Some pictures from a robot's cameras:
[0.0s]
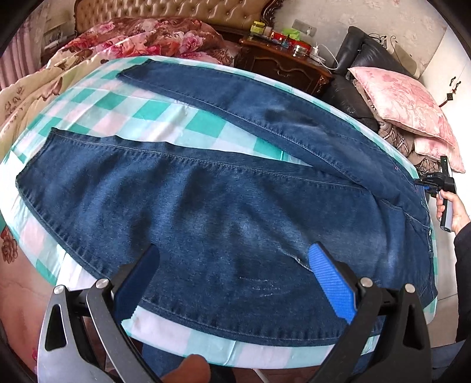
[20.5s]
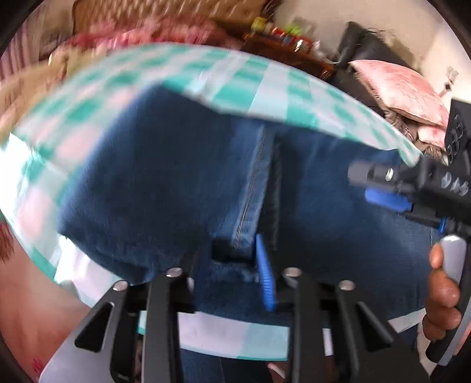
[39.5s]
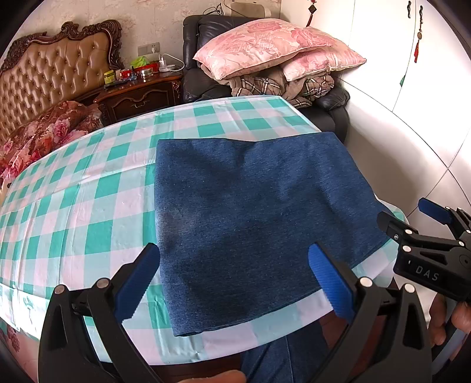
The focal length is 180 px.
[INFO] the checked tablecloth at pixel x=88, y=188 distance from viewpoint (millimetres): 295
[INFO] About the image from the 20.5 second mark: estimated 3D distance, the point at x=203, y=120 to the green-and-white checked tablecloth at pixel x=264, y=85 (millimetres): 201
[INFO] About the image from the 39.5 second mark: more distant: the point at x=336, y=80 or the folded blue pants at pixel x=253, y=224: point at x=336, y=80
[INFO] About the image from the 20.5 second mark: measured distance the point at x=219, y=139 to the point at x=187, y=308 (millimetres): 159
